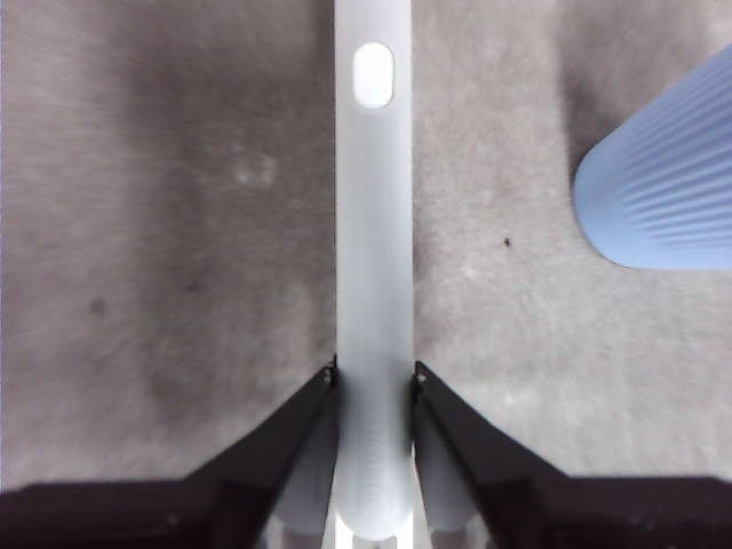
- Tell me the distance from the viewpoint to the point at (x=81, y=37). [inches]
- 6.9 in.
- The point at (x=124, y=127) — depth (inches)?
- It's about 6.8 in away.
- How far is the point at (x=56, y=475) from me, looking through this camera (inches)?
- The depth is 6.2 in.
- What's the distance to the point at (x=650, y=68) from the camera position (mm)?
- The depth is 231 mm.
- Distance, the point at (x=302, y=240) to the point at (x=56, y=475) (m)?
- Estimated: 0.105 m.
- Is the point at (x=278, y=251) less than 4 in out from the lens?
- No
